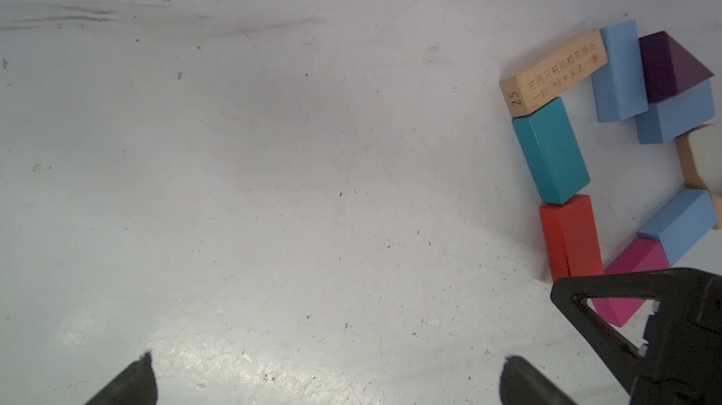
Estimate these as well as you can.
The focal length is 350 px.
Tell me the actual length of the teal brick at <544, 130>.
5.9 cm.

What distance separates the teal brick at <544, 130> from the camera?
21.8 cm.

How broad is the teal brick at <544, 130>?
3.3 cm.

